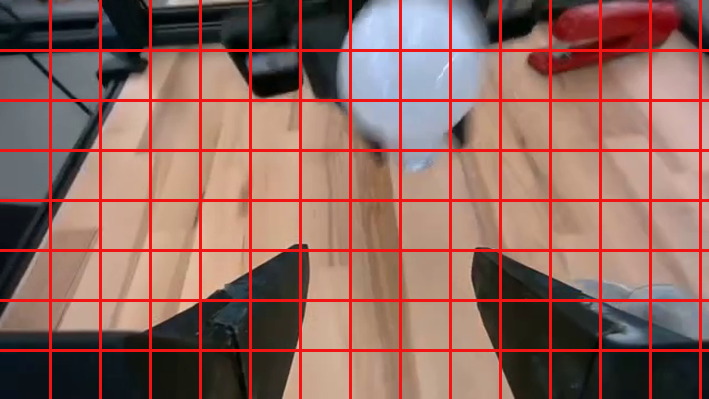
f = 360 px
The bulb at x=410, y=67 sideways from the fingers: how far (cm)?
0.8 centimeters to the right to line up with the bulb at x=410, y=67.
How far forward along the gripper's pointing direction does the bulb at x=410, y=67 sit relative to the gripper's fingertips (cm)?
About 3.9 centimeters, forward only.
